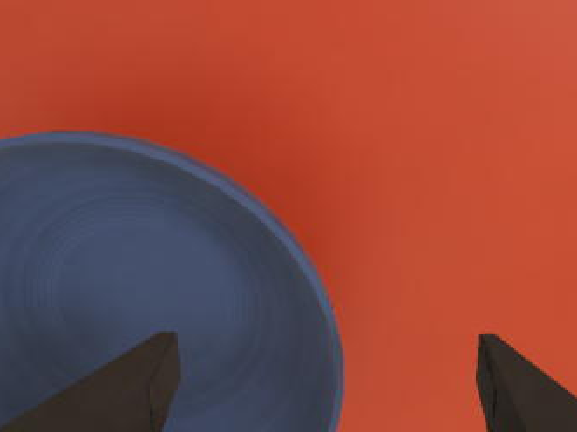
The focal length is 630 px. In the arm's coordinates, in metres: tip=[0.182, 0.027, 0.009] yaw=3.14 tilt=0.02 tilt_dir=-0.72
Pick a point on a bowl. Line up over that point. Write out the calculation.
Bowl: at (75, 291)
Where the gripper would land: (348, 200)
Error right in the picture ≈ -0.120 m
Error up in the picture ≈ -0.043 m
Picture right, in the arm's axes = (cos(yaw), sin(yaw)) = (cos(3.14), sin(3.14)) = (-1.000, 0.002)
Picture up, in the arm's axes = (-sin(yaw), cos(yaw)) = (-0.002, -1.000)
Move = error right × picture right + error up × picture up = -0.120 × (-1.000, 0.002) + (-0.043) × (-0.002, -1.000) = (0.120, 0.043) m
Target = tip + move = (0.182, 0.027) + (0.120, 0.043) = (0.302, 0.070) m
Distance to move = √(0.120² + 0.043²) = 0.127 m
Lined up to begin with (within 0.02 m)? 0.127 ≥ 0.02, so no
